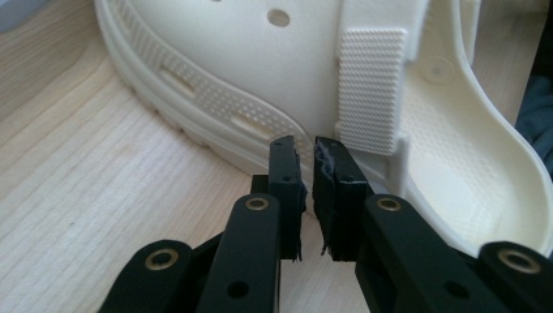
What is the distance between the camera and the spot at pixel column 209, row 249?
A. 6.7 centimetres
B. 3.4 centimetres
A. 6.7 centimetres
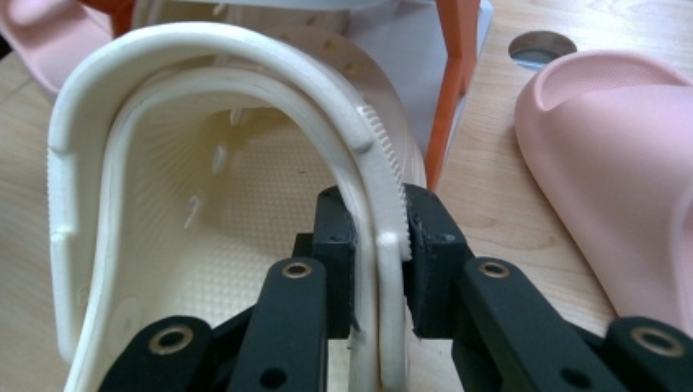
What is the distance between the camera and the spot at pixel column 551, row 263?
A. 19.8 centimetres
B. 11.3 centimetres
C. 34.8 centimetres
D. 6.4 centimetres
A. 19.8 centimetres
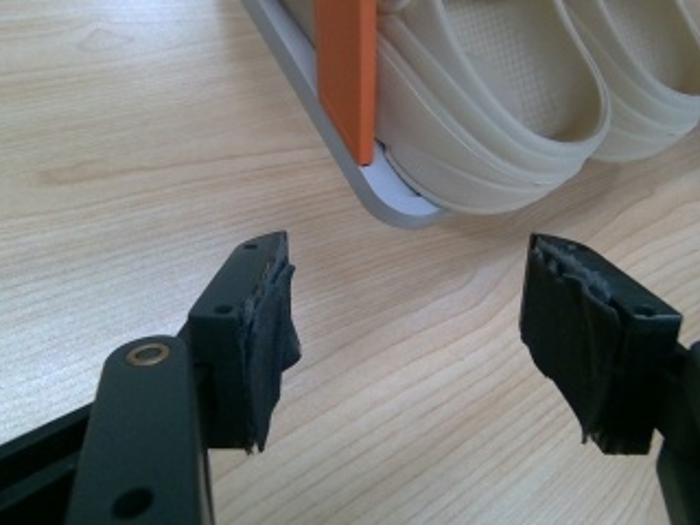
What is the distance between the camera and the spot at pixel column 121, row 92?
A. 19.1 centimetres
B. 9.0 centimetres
A. 19.1 centimetres
